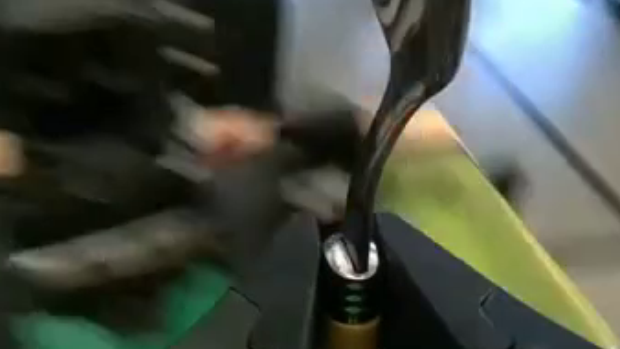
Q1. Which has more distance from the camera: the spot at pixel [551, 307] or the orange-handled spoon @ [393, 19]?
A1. I'd go with the spot at pixel [551, 307].

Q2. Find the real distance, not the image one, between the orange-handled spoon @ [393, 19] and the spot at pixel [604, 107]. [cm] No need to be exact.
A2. Straight line: 275 cm.

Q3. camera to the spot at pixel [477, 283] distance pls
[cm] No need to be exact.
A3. It's about 8 cm away.

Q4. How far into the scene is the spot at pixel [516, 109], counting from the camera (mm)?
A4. Roughly 2462 mm from the viewpoint.

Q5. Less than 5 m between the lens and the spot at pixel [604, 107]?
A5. yes

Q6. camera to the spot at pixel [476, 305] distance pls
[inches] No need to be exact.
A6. The camera is 3 in from the spot at pixel [476, 305].

